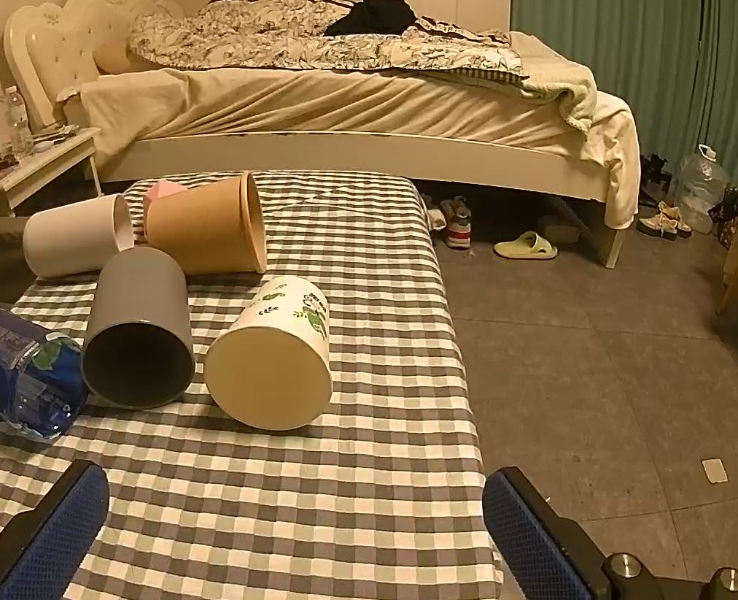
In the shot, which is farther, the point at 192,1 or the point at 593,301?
the point at 192,1

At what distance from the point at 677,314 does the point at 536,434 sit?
0.892 m

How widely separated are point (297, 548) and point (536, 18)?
3.030 metres

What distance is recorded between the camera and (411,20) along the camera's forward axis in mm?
1683

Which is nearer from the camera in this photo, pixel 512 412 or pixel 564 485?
pixel 564 485

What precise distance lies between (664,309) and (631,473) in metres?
0.785

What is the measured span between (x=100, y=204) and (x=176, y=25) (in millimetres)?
1472

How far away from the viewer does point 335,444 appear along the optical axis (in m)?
0.243

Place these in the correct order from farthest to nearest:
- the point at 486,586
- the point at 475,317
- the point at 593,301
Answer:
the point at 593,301 → the point at 475,317 → the point at 486,586

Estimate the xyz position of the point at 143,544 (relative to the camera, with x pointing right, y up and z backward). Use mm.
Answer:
(-109, -121, -178)

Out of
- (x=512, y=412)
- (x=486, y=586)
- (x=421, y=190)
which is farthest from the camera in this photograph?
(x=421, y=190)

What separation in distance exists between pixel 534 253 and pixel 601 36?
202.5 centimetres

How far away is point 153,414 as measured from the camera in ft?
0.814

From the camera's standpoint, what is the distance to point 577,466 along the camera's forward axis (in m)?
0.825

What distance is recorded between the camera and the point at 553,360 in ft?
3.577

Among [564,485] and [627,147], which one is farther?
[627,147]

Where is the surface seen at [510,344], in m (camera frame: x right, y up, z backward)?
(0.369, -0.110, -1.125)

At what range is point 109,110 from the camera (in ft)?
3.906

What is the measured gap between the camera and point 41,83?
109.5 cm

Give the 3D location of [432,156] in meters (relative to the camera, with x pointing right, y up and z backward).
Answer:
(0.200, 0.429, -1.301)

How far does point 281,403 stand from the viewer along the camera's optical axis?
9.35 inches

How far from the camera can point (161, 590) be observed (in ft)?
0.526

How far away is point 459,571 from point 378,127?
126.1 centimetres
